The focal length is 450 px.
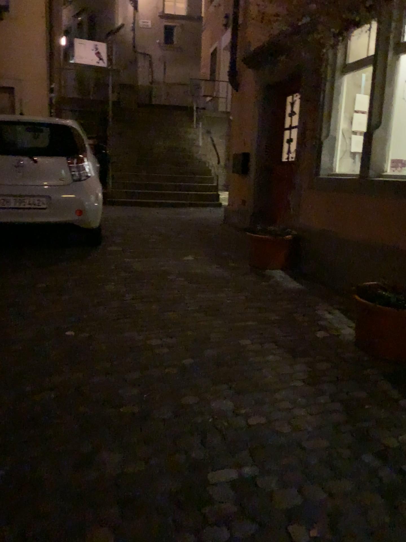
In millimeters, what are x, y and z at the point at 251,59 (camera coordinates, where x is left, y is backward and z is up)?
(-458, -4160, 1905)

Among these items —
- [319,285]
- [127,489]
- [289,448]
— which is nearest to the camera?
[127,489]

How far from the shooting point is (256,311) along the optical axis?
11.5 feet

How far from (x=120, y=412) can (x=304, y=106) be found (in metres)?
3.55

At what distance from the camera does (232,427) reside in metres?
2.09

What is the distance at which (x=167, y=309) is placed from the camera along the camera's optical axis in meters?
3.47

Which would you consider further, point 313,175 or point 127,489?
point 313,175

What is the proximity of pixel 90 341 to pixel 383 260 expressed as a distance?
85.4 inches

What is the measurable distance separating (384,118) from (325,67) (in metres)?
1.20

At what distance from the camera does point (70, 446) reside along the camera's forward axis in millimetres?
1918

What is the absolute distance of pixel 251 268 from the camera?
4570 millimetres

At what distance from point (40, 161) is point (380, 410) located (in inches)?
158

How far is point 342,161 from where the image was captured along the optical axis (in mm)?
4406

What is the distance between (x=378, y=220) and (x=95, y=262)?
2.72 metres

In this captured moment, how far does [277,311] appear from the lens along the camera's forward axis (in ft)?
11.5

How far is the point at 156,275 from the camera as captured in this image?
4.27 meters

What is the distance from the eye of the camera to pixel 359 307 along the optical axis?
2816 mm

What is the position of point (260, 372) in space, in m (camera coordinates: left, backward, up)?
(-0.33, -2.59, -0.62)

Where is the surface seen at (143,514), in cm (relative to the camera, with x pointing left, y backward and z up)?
(21, -162, -90)

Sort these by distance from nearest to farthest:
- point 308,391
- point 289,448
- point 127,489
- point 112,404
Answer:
1. point 127,489
2. point 289,448
3. point 112,404
4. point 308,391

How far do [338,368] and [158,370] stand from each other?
3.48 ft

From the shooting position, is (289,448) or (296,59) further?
(296,59)
